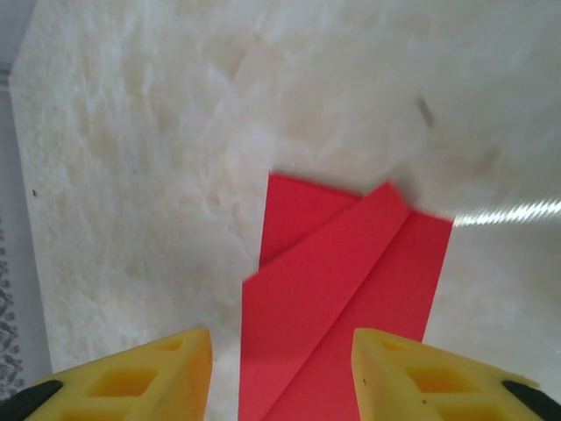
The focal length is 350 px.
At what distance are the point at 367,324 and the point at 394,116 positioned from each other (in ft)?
0.292

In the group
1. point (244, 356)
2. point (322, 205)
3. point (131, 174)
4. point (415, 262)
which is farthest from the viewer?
point (131, 174)

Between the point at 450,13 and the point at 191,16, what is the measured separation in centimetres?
16.4

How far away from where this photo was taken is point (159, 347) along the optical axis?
0.078m

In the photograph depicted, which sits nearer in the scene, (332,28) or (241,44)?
(332,28)

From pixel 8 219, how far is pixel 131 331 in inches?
17.26

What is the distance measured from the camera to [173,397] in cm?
6.4

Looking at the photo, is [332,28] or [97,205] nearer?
[332,28]

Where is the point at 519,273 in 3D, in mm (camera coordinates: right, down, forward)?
(78, 19, 112)

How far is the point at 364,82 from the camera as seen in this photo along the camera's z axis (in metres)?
0.143

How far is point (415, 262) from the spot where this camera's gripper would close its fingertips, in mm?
69

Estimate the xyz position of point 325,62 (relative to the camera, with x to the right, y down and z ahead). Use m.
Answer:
(0.020, -0.068, 0.154)

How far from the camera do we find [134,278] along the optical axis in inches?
12.45

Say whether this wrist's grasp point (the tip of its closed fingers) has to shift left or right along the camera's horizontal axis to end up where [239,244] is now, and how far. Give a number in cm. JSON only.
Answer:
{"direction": "left", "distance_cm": 2.5}

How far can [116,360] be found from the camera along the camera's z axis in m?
0.072

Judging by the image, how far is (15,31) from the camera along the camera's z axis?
0.502 meters

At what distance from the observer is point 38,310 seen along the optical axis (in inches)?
23.84

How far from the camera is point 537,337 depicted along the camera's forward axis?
0.110 m

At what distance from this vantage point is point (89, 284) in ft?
1.328

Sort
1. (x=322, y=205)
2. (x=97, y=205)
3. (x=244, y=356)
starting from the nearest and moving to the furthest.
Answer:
(x=322, y=205) < (x=244, y=356) < (x=97, y=205)

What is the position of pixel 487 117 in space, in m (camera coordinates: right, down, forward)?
(0.069, -0.032, 0.114)

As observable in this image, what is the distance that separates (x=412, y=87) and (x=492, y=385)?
10.5cm

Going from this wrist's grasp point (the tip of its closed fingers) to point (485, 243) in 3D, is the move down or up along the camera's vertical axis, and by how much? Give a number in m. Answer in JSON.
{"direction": "up", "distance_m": 0.025}

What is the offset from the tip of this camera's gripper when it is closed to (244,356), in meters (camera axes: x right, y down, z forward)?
(-0.023, 0.053, 0.119)

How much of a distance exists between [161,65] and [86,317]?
336 mm

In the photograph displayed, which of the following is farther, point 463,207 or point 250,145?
point 250,145

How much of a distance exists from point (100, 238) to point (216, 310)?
20.4 cm
